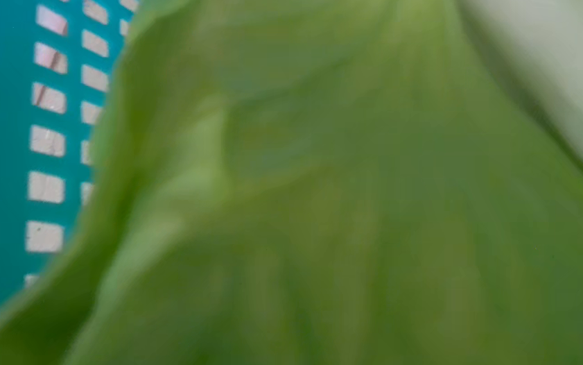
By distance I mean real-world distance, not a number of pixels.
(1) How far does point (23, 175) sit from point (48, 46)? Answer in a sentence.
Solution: Point (23, 175) lies at a distance from point (48, 46) of about 3.7 centimeters.
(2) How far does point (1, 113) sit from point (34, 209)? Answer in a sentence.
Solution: Point (1, 113) lies at a distance from point (34, 209) of about 2.2 centimeters.
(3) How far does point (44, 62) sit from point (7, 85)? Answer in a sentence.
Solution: Point (44, 62) lies at a distance from point (7, 85) of about 2.0 centimeters.
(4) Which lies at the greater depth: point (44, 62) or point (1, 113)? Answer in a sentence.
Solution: Looking at point (44, 62) and point (1, 113), the one further back is point (44, 62).
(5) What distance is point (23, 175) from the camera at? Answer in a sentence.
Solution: In this image, the depth of point (23, 175) is roughly 10.8 centimeters.
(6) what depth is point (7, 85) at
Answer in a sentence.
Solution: Point (7, 85) sits 10.8 centimeters from the camera.
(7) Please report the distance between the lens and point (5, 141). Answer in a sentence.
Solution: Along the camera's viewing axis, point (5, 141) is 10.5 centimeters out.
